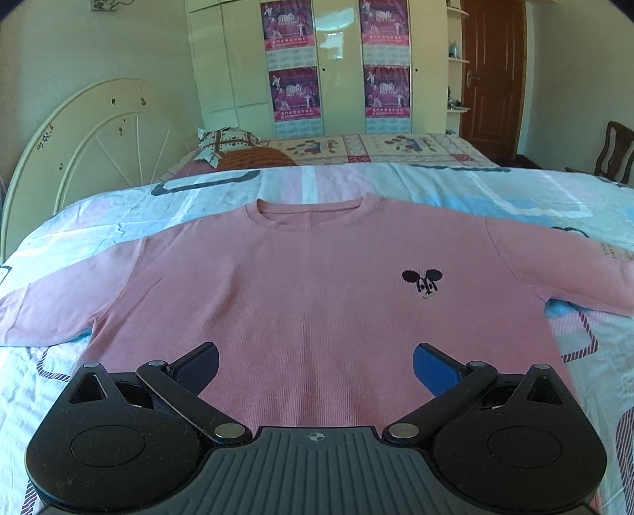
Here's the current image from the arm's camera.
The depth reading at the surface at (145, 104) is 1239 millimetres.
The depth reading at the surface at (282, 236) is 388 millimetres.
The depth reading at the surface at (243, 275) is 335 millimetres.
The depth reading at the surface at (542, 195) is 450 millimetres.
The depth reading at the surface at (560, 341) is 224 millimetres.
